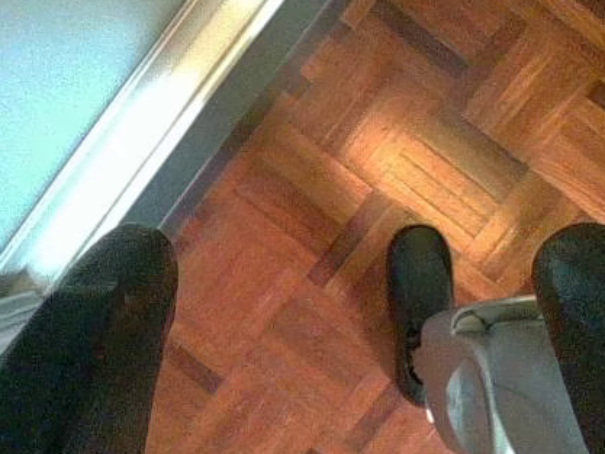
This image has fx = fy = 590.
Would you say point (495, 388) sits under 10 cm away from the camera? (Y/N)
N
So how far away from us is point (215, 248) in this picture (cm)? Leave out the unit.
67.2
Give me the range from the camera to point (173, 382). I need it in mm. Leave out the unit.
679
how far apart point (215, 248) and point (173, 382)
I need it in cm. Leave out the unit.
16.2
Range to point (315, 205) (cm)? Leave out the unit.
66.2
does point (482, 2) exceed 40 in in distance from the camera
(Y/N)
N
